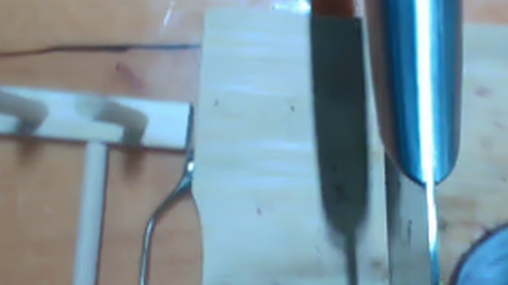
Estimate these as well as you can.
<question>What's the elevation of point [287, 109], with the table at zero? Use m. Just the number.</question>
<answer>0.017</answer>
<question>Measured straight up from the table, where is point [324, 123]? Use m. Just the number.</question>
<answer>0.017</answer>
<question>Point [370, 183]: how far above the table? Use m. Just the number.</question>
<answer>0.017</answer>
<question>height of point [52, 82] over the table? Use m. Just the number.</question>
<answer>0.000</answer>
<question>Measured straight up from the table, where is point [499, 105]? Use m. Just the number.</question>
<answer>0.016</answer>
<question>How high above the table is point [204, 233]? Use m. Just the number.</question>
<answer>0.017</answer>
